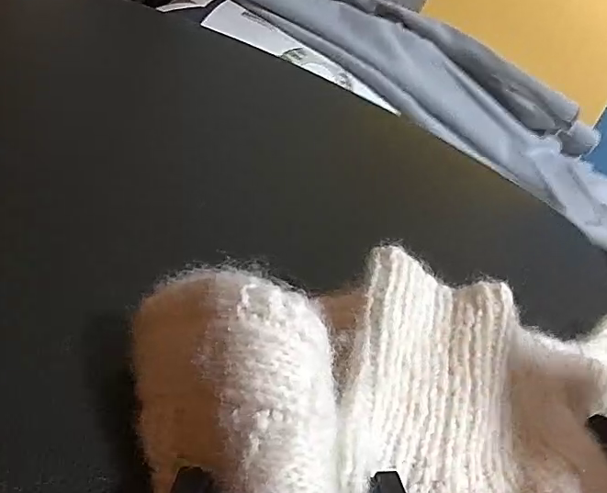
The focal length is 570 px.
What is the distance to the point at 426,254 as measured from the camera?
27.1cm

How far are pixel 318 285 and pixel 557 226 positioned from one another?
27.7 cm

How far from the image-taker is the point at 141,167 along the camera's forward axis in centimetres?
22.0

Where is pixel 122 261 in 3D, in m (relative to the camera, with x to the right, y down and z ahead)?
(-0.058, 0.004, 0.177)

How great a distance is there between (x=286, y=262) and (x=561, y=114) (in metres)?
0.762

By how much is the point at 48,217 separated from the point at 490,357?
0.151 meters

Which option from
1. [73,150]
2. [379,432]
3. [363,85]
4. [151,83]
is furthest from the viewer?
[363,85]

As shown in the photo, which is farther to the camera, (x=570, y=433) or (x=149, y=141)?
(x=149, y=141)

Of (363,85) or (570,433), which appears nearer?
(570,433)

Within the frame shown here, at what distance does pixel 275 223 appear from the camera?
23.1 centimetres

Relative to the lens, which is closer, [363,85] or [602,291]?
[602,291]

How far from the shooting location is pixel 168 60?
30.6cm

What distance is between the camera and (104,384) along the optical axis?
140 millimetres

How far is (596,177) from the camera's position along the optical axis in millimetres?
857

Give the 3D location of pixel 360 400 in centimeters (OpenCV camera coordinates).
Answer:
(1.4, 3.8, 13.8)

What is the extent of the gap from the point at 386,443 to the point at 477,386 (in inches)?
1.70

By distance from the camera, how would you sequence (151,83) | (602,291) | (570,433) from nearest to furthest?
1. (570,433)
2. (151,83)
3. (602,291)

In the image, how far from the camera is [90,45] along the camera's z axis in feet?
0.934

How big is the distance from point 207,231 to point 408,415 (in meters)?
0.103

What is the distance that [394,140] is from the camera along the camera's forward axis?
0.361 meters

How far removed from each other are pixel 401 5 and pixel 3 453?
91.6 centimetres

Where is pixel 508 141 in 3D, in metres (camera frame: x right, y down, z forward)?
(0.287, -0.155, 0.759)

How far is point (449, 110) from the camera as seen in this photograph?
2.402 feet
